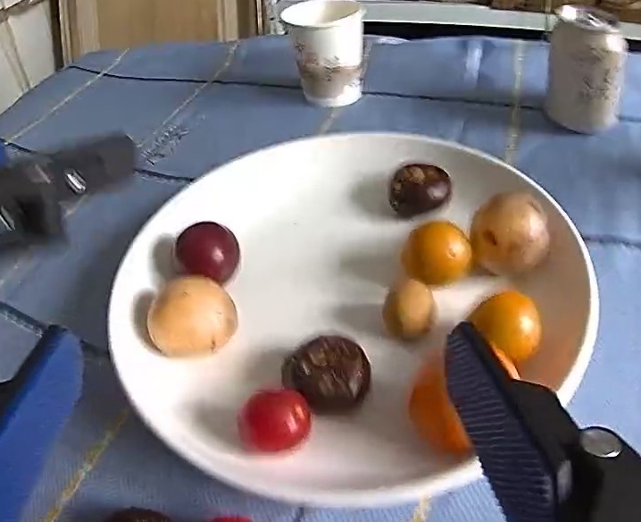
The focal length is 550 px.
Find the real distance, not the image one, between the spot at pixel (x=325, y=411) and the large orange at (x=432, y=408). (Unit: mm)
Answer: 53 millimeters
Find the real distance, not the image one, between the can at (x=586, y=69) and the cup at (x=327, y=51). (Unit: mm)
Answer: 216 millimeters
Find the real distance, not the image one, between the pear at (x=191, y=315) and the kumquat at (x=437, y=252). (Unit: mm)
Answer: 129 millimeters
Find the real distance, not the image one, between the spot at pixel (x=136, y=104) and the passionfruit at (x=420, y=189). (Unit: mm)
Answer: 341 millimeters
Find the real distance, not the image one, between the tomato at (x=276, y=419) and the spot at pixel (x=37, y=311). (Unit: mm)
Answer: 202 millimeters
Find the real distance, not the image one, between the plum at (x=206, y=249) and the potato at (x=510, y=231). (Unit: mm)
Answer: 164 millimeters
